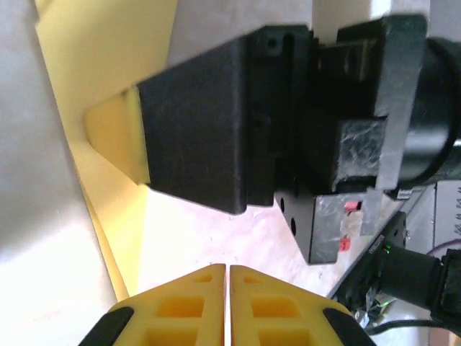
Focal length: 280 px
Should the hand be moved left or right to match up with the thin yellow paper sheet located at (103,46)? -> left
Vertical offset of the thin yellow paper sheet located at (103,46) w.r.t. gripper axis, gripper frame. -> up by 69 mm
